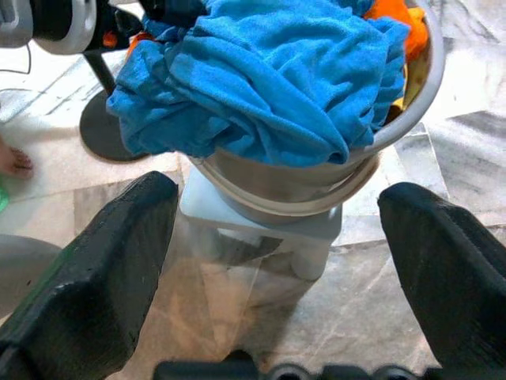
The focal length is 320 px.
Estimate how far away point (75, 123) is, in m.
0.989
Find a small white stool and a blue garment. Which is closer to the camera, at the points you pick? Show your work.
Small white stool: at (202, 206), depth ~ 58.5 cm
Blue garment: at (280, 82), depth ~ 23.0 cm
Comparison: 23.0 < 58.5
Closer: blue garment
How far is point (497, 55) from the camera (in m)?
1.084
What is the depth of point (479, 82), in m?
1.039
